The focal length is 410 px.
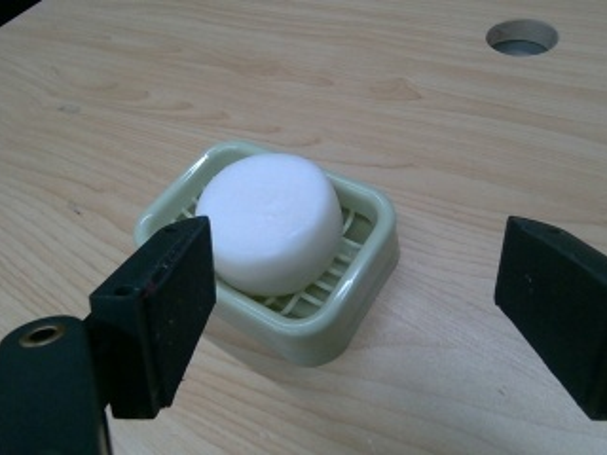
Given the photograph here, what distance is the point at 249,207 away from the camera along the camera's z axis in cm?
18.1

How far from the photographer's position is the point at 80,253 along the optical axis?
259 mm

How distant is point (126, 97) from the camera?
1.159 ft

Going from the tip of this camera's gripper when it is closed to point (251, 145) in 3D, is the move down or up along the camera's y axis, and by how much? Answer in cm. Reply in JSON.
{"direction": "up", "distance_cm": 5.4}

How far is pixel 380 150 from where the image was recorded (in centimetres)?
26.0

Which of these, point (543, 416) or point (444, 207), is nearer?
point (543, 416)

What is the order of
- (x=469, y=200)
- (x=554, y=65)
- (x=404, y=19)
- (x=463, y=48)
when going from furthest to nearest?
(x=404, y=19)
(x=463, y=48)
(x=554, y=65)
(x=469, y=200)

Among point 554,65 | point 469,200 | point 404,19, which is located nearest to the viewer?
point 469,200

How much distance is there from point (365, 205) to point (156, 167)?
16.4cm

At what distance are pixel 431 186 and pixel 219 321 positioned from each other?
13.9 cm

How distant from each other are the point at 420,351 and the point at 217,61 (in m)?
0.295

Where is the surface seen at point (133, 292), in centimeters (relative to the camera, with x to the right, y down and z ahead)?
(-2.7, 1.0, 6.7)

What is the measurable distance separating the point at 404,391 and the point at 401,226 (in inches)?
3.43

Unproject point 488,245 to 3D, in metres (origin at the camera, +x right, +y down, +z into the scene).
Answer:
(0.095, 0.009, 0.207)

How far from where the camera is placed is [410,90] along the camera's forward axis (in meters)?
0.290

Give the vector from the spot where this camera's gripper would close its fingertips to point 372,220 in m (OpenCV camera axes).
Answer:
(0.020, -0.010, 0.088)

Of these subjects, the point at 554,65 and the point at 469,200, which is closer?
the point at 469,200

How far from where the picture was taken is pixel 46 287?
0.818 feet

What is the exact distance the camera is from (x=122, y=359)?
6.8cm

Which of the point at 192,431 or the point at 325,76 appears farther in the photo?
the point at 325,76

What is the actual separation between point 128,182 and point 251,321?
0.164 metres

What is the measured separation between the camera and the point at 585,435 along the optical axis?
0.153 m

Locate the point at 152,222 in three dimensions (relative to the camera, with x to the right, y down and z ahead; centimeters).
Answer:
(-7.9, -0.3, 21.9)

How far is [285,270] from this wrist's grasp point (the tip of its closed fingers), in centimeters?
6.4

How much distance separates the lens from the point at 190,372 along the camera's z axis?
7.82 inches

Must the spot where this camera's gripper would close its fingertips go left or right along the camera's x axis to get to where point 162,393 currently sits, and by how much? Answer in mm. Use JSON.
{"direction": "left", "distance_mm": 38}

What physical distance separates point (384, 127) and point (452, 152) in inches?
1.92
